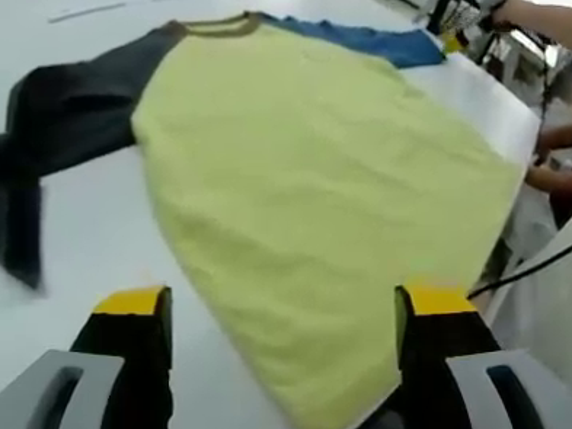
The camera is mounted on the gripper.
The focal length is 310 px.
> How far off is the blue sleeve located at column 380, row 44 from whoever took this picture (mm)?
Around 419 millimeters.
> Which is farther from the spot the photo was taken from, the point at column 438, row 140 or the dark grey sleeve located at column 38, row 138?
The point at column 438, row 140.
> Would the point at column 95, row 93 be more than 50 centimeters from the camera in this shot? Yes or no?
No.
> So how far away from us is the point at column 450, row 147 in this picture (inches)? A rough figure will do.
Around 12 inches.
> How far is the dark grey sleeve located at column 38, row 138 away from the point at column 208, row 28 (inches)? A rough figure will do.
Around 10 inches.
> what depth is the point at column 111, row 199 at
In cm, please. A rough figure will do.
Around 19 centimeters.
